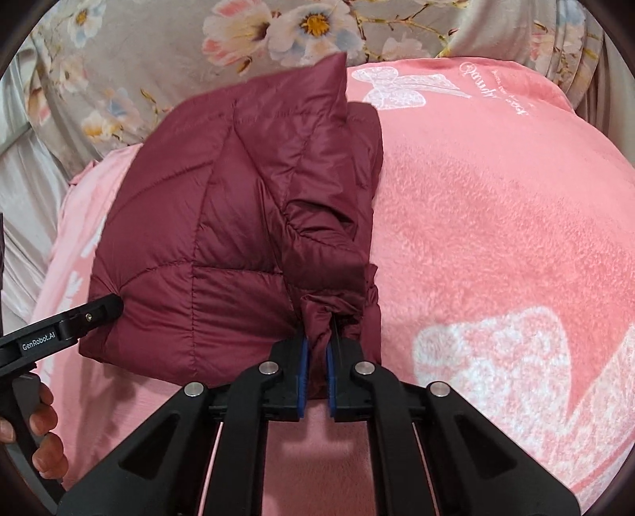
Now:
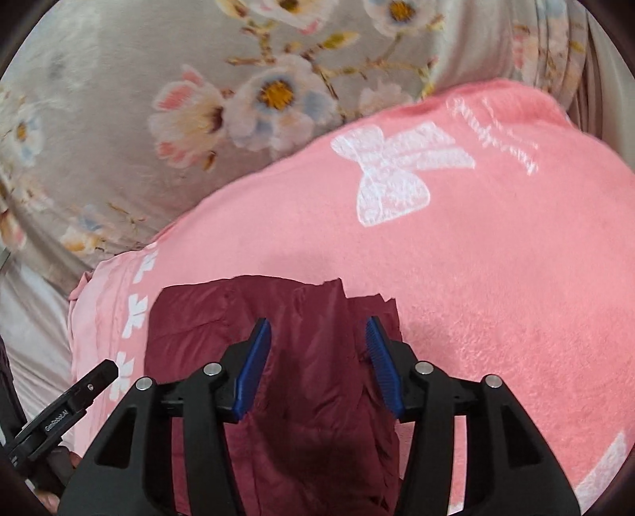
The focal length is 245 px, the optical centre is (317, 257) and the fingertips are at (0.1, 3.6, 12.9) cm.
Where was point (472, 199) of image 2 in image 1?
[461, 110]
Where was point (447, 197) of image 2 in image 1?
[440, 105]
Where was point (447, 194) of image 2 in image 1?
[441, 104]
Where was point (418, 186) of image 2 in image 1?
[416, 96]
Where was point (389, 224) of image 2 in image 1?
[386, 110]
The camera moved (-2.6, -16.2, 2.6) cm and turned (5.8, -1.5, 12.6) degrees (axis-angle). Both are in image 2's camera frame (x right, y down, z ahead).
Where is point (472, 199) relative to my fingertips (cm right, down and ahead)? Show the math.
Match in image 1: (461, 110)
Lens distortion: too large to triangulate
Depth by eye ≈ 26.3 cm
Right of the camera ≈ 19.9 cm
Down from the camera ≈ -7.5 cm
From the fingertips = (right, down, depth) − fingertips = (19.9, -7.5, 26.3) − (0.1, 3.6, 12.9) = (19.8, -11.1, 13.4) cm
Between the fingers? no
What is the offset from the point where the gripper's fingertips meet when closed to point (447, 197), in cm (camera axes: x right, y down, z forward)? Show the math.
Match in image 1: (440, 105)
Lens distortion: too large to triangulate
Depth by eye ≈ 28.2 cm
Right of the camera ≈ 17.0 cm
Down from the camera ≈ -7.8 cm
From the fingertips = (right, down, depth) − fingertips = (17.0, -7.8, 28.2) − (0.1, 3.6, 12.9) = (16.9, -11.4, 15.3) cm
Between the fingers? no
